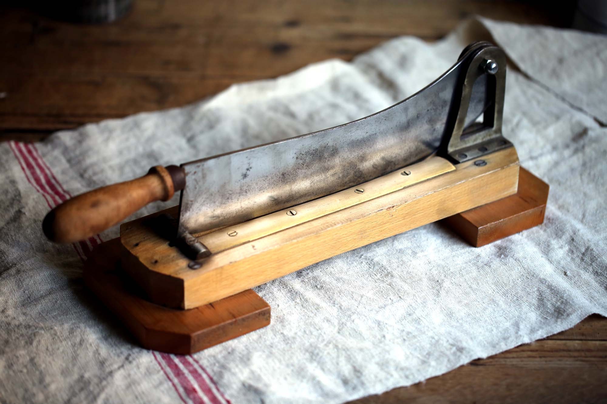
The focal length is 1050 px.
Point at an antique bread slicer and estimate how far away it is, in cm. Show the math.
Location: (301, 205)
Edge pixels: (86, 282), (502, 136)
Apparent size = √((502 − 86)² + (282 − 136)²) = 441 px
True size ≈ 35.8 cm
Depth = focal length × true size ÷ apparent size = 1050 × 35.8 ÷ 441 = 85.2 cm
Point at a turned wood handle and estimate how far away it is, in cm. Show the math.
Location: (110, 204)
Edge pixels: (45, 232), (184, 174)
Apparent size = √((184 − 45)² + (232 − 174)²) = 151 px
True size ≈ 11.1 cm
Depth = focal length × true size ÷ apparent size = 1050 × 11.1 ÷ 151 = 77.2 cm
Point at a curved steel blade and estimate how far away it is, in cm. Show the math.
Location: (320, 158)
Edge pixels: (181, 212), (485, 98)
Apparent size = √((485 − 181)² + (212 − 98)²) = 325 px
True size ≈ 26.8 cm
Depth = focal length × true size ÷ apparent size = 1050 × 26.8 ÷ 325 = 86.6 cm
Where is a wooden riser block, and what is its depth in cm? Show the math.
Location: (171, 320)
Edge pixels: (85, 282), (267, 324)
Apparent size = √((267 − 85)² + (324 − 282)²) = 187 px
True size ≈ 14.6 cm
Depth = focal length × true size ÷ apparent size = 1050 × 14.6 ÷ 187 = 82.0 cm
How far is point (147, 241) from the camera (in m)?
0.818
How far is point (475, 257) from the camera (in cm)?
91.6
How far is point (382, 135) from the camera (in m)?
0.891
